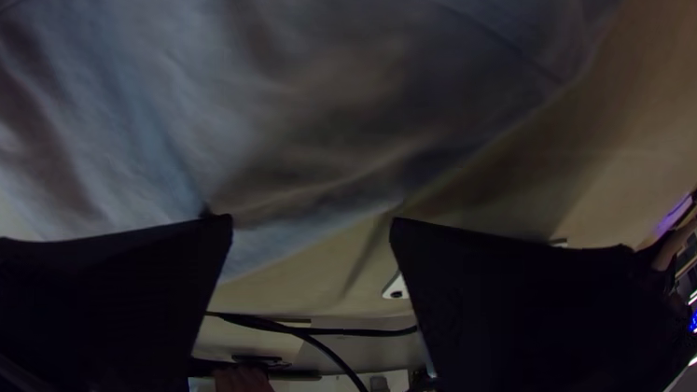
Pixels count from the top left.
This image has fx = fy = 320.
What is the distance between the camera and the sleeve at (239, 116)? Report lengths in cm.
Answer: The sleeve at (239, 116) sits about 7.2 cm away.
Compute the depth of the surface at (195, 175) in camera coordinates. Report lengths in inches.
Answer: 3.5 in from the camera.
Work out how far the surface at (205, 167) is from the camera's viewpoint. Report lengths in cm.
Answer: Its depth is about 8.5 cm.
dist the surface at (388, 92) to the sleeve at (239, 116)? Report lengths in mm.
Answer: That's roughly 36 mm.
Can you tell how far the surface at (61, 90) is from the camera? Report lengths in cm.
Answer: Depth: 5.7 cm.
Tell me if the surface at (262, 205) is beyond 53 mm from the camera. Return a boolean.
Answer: true
